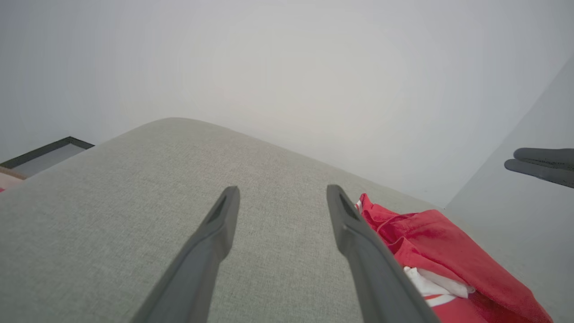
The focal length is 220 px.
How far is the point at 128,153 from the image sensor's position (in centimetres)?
31.7

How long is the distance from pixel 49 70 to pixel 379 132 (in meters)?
1.090

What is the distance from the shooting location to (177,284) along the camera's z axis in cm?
6.1

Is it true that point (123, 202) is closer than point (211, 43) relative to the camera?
Yes

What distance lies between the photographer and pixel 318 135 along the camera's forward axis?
68.6 centimetres

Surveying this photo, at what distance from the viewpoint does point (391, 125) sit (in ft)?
2.095

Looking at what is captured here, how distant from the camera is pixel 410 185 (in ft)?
2.373

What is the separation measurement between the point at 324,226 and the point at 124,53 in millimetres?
778

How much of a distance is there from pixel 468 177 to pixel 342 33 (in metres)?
0.592

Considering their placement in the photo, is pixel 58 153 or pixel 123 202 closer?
pixel 123 202

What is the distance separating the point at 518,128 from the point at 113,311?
2.993ft

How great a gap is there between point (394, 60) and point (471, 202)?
507mm

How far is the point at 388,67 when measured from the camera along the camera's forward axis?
564 millimetres

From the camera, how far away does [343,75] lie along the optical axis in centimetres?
59.3

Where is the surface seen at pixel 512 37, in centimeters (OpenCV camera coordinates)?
(53.6, -28.1, 48.0)

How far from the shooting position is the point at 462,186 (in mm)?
694

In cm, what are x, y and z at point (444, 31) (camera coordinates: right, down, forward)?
(37.7, -29.6, 50.2)

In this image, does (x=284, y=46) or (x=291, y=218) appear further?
(x=284, y=46)

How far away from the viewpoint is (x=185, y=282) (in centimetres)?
6.2

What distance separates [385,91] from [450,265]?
1.552ft

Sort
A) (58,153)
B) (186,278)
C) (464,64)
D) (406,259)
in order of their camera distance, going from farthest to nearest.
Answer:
(58,153) > (464,64) > (406,259) > (186,278)

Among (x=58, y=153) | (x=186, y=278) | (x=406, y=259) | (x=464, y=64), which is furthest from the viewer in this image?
(x=58, y=153)

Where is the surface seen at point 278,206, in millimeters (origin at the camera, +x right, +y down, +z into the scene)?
(-10, 69, 299)
